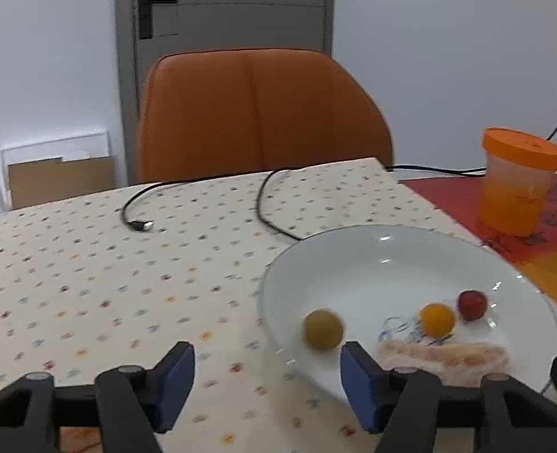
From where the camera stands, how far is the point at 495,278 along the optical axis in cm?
30.3

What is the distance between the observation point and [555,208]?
523 mm

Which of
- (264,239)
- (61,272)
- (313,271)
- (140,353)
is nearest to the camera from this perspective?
(140,353)

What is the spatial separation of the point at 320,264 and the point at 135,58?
1451mm

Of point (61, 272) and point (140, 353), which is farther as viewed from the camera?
point (61, 272)

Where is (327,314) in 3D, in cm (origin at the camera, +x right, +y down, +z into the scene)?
(3.1, 5.6, 26.4)

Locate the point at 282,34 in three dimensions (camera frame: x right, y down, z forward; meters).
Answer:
(0.018, -0.790, 1.626)

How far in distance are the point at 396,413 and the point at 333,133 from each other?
725 millimetres

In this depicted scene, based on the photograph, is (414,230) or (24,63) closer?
(414,230)

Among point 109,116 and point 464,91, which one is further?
point 109,116

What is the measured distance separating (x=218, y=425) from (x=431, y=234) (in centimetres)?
23.2

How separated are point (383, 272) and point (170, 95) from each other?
0.430 m

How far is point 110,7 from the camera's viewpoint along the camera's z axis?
1.363 metres

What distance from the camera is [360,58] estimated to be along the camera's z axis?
1.529m

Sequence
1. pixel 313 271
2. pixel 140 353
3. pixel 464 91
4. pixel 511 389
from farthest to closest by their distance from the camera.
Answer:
pixel 464 91 > pixel 313 271 > pixel 140 353 > pixel 511 389

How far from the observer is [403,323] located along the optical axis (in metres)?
0.292

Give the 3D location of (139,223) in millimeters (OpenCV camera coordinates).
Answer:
(-141, -4, 417)

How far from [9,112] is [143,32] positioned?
611 millimetres

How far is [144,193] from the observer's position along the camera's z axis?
0.495 metres

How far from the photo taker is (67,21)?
4.348 ft

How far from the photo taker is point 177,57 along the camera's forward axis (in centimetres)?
63.4

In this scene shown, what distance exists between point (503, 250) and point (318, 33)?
1518 mm

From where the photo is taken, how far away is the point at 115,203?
0.472m
